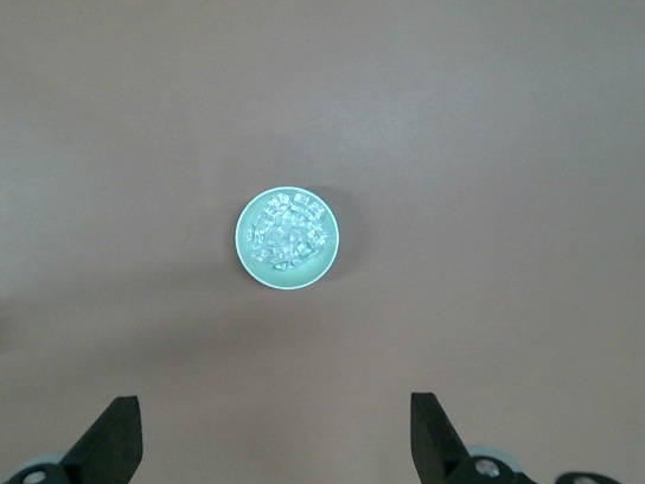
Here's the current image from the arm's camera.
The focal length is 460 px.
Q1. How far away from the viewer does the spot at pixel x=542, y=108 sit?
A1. 630 millimeters

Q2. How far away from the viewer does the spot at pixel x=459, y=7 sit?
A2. 610 millimeters

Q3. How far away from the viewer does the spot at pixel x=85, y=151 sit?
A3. 621 millimeters

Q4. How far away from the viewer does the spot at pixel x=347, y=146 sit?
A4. 629 millimeters

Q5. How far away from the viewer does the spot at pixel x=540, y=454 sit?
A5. 694 millimeters

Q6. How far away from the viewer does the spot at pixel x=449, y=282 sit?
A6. 657 millimeters

